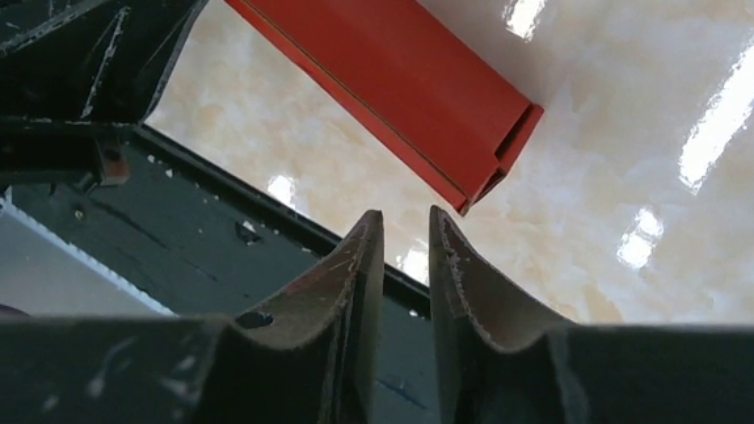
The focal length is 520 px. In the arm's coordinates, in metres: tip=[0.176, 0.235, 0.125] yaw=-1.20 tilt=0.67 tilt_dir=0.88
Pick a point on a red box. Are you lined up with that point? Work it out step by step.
Red box: pixel (447, 114)
Spot straight below the gripper: (437, 185)
Error right in the picture ≈ 0.002 m
Error up in the picture ≈ 0.024 m
Picture right, in the arm's axes = (cos(yaw), sin(yaw)) = (cos(-1.20), sin(-1.20)) = (0.362, -0.932)
Picture up, in the arm's axes = (-sin(yaw), cos(yaw)) = (0.932, 0.362)
Move = error right × picture right + error up × picture up = 0.002 × (0.362, -0.932) + 0.024 × (0.932, 0.362) = (0.023, 0.007) m
Target = tip + move = (0.176, 0.235) + (0.023, 0.007) = (0.199, 0.242) m
Distance to move = √(0.023² + 0.007²) = 0.024 m
Lined up (within 0.02 m)? 0.024 ≥ 0.02, so no
